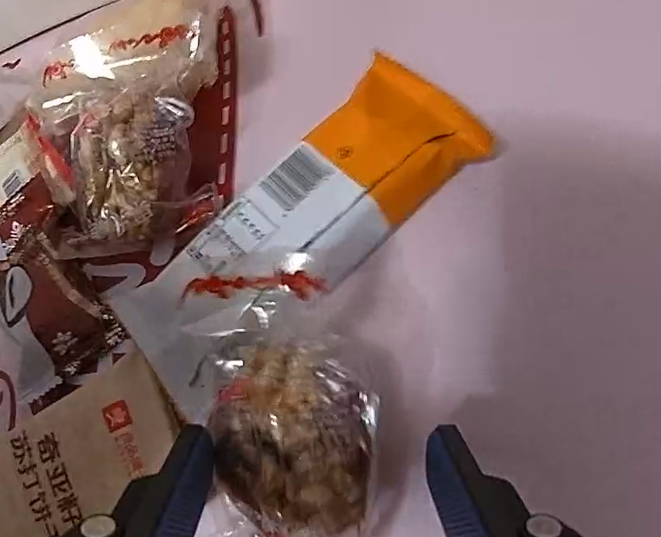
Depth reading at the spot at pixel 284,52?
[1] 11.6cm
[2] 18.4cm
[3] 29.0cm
2

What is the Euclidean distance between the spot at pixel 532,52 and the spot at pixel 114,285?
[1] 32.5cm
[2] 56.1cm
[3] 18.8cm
3

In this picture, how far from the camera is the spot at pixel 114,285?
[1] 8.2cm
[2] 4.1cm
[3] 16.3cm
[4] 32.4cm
3

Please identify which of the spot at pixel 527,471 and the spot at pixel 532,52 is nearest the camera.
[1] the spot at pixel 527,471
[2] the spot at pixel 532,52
1

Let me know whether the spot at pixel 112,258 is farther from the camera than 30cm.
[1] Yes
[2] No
2

